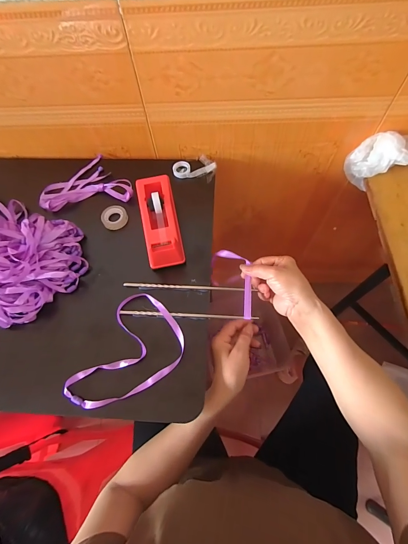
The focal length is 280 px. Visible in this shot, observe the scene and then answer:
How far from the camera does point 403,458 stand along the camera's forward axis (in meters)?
0.32

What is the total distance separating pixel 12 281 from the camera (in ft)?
1.49

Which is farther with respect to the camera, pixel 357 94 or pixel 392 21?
pixel 357 94

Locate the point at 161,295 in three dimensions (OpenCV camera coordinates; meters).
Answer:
(-0.071, 0.040, 0.463)

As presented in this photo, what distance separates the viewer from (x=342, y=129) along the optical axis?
0.56 metres

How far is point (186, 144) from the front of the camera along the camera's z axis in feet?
1.95

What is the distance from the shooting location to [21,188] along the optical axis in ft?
2.27

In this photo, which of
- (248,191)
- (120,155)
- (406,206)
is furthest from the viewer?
(248,191)

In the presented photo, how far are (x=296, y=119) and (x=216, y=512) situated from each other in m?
0.62

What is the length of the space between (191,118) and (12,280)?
0.44 m

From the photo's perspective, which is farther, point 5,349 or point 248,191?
point 248,191

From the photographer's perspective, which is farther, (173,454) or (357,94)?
(357,94)

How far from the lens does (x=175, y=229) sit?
458mm

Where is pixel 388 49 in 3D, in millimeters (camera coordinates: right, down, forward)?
(285, -345, 428)

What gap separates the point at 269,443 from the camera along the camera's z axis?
614mm

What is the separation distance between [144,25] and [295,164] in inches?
15.61

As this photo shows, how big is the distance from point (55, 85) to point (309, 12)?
16.80 inches

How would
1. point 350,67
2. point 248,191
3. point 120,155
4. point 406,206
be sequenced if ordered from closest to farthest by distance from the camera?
point 350,67, point 406,206, point 120,155, point 248,191

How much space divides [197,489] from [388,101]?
688 mm

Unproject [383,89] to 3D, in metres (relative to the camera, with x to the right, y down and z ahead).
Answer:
(0.314, -0.318, 0.482)

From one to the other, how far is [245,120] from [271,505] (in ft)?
1.99

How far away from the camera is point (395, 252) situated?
500 mm

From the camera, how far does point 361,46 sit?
1.389 feet
